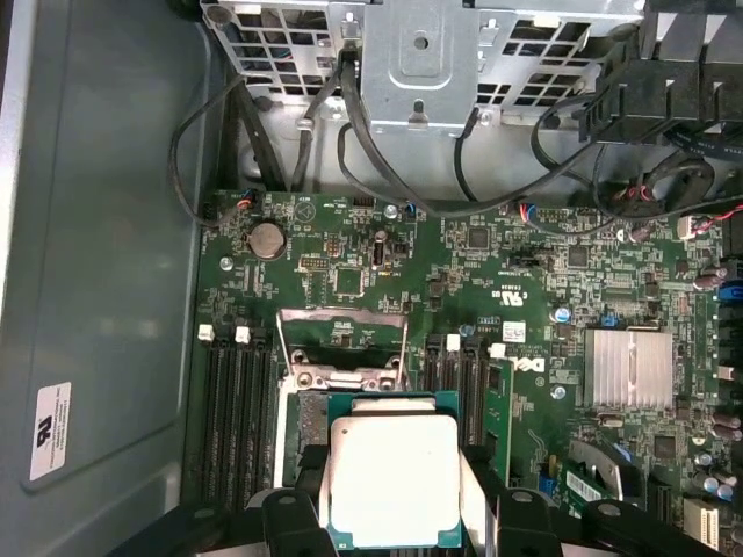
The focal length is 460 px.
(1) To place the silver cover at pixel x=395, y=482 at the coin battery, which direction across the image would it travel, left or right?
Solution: left
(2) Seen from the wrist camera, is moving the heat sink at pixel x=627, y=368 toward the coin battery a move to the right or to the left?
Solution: left
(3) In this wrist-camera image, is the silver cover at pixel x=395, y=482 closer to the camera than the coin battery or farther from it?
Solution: closer
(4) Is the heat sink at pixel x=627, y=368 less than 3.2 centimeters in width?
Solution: No.
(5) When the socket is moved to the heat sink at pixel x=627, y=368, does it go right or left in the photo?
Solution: right
